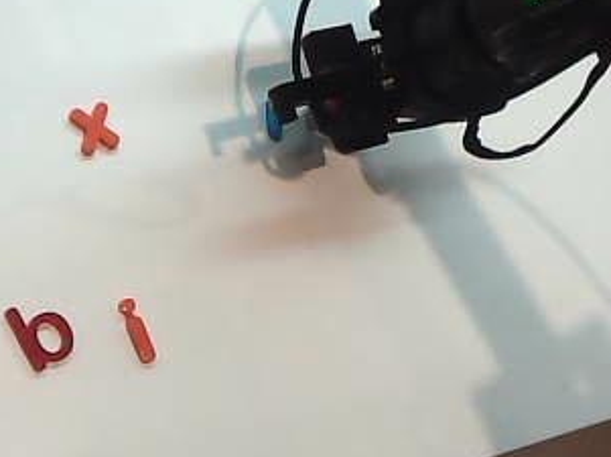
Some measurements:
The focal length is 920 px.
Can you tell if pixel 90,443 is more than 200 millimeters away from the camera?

yes

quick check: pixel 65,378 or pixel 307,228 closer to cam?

pixel 65,378

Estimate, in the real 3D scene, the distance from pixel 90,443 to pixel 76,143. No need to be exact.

146 millimeters

